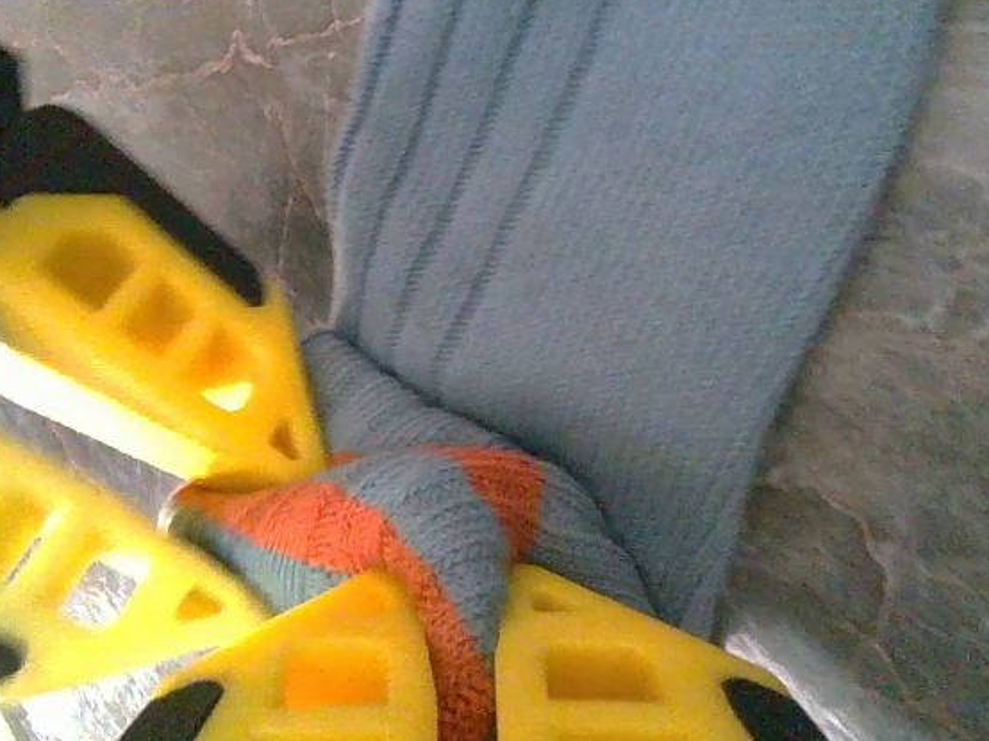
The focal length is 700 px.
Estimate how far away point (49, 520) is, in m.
0.089
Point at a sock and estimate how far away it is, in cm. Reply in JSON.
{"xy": [615, 154], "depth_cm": 10.2}
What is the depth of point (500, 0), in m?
0.108
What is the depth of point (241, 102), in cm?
15.0
